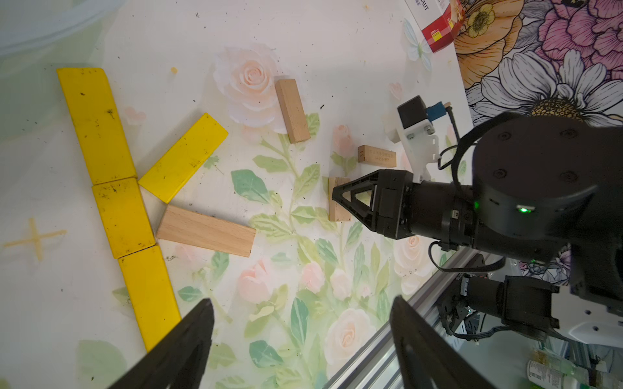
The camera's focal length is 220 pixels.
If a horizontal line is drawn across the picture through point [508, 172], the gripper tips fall below it.
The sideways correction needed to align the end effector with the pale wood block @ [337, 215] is 0.047 m right.
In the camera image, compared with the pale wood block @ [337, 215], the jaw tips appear lower.
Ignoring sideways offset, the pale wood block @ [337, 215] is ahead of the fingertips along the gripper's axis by 0.196 m.
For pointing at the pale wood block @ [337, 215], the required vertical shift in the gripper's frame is down.
